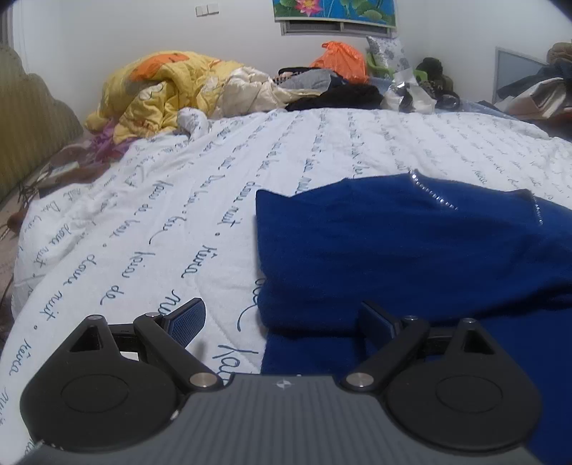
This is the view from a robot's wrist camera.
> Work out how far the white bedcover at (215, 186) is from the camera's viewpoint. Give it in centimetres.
That's 33.6 cm.
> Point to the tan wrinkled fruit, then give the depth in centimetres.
I can't tell, because I don't see any tan wrinkled fruit.
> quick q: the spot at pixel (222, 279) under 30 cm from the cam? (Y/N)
Y
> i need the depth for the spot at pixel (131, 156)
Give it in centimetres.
It's 48.8 cm away.
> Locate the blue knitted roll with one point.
There isn't a blue knitted roll in this view.
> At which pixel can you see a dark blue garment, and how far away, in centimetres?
(411, 250), 18.0 cm
